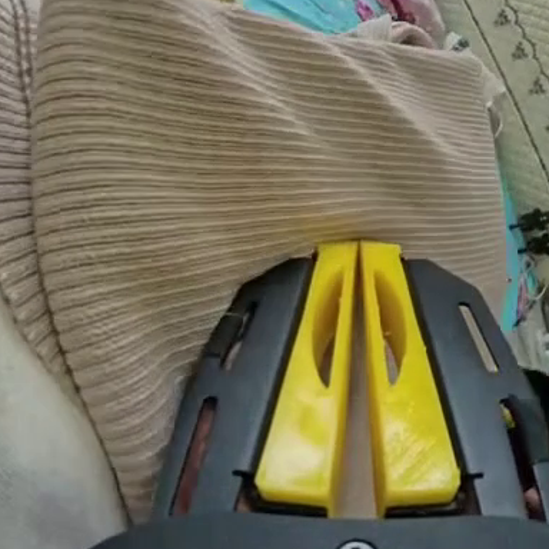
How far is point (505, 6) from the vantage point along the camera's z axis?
138.0cm

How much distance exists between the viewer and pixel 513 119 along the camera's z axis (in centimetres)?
146.0

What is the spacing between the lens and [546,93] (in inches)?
53.23

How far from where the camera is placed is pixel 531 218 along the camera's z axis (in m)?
1.447
